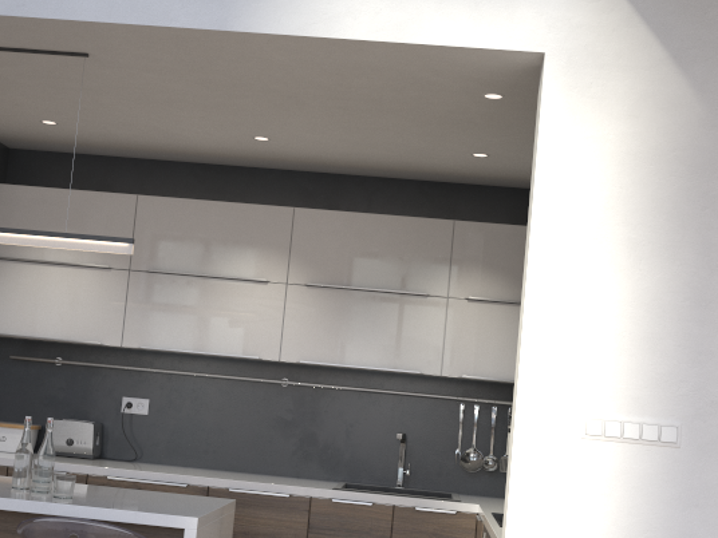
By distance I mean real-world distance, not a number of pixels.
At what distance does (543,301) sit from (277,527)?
2299 mm

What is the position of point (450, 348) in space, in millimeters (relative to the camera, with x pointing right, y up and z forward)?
(462, -403, 5992)

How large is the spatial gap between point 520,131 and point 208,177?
6.64ft

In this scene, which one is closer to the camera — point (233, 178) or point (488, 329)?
point (488, 329)

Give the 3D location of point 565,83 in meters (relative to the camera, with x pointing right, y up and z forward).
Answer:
(0.69, 0.62, 4.00)

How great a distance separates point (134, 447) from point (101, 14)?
2903 millimetres

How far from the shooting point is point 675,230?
3.92 meters

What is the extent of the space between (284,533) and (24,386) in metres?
1.76

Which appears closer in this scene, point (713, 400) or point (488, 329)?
point (713, 400)

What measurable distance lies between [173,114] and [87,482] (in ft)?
6.03

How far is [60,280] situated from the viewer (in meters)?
6.14

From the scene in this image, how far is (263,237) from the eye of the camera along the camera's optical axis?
6111 mm

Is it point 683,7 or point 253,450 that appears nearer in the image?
point 683,7

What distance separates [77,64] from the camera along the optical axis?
15.4ft

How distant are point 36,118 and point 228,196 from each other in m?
1.16

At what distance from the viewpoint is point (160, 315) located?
6090 millimetres

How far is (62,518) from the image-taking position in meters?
3.66

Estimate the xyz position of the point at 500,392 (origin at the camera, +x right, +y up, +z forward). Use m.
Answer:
(0.75, -0.66, 6.27)

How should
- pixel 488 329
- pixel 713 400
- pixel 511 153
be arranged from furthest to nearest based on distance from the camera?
pixel 488 329 → pixel 511 153 → pixel 713 400

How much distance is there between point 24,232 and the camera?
4449 millimetres

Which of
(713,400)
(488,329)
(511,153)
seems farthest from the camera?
(488,329)

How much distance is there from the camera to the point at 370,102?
16.0ft

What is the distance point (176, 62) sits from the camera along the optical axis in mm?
4532
